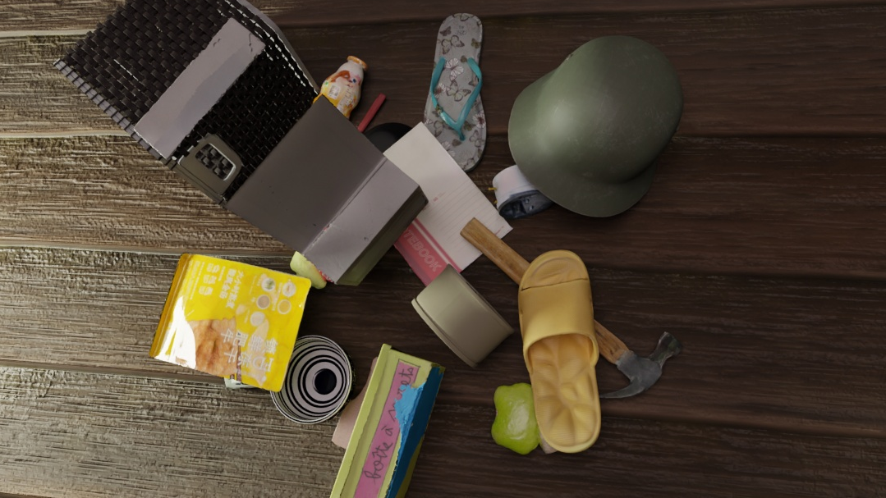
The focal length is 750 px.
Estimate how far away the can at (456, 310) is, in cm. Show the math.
Opposite edges: (428, 284), (493, 350)
Actual size across the line of sight ~ 12.6 cm
Size in pixels = sqrt((493 - 428)**2 + (350 - 284)**2) = 93 px
Depth = focal length * actual size / size in pixels = 750 * 12.6 / 93 = 101.6 cm
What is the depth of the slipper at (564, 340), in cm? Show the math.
Opposite edges: (547, 251), (572, 453)
Actual size across the line of sight ~ 26.2 cm
Size in pixels = sqrt((572 - 547)**2 + (453 - 251)**2) = 204 px
Depth = focal length * actual size / size in pixels = 750 * 26.2 / 204 = 96.3 cm
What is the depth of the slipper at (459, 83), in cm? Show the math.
Opposite edges: (459, 12), (465, 172)
Actual size across the line of sight ~ 24.6 cm
Size in pixels = sqrt((465 - 459)**2 + (172 - 12)**2) = 160 px
Depth = focal length * actual size / size in pixels = 750 * 24.6 / 160 = 115.3 cm
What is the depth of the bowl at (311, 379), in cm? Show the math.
Opposite edges: (335, 341), (295, 422)
Actual size across the line of sight ~ 12.7 cm
Size in pixels = sqrt((335 - 295)**2 + (422 - 341)**2) = 90 px
Depth = focal length * actual size / size in pixels = 750 * 12.7 / 90 = 105.8 cm
